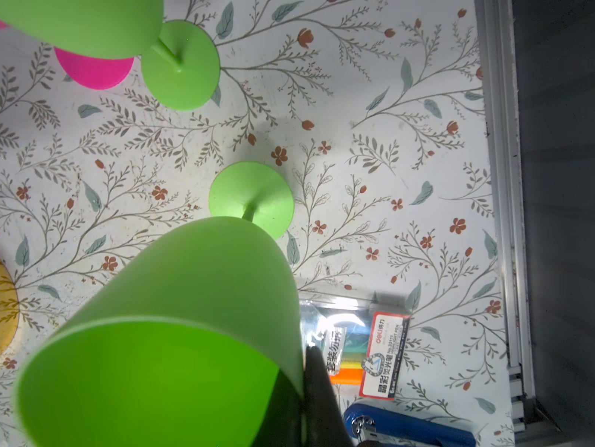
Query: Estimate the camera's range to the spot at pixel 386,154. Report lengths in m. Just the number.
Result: 0.25
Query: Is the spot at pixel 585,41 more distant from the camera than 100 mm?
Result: Yep.
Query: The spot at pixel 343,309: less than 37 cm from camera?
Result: Yep.
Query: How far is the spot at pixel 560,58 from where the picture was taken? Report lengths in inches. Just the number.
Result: 9
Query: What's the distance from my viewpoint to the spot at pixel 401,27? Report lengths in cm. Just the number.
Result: 23
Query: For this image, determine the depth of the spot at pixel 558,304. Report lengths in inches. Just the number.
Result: 11
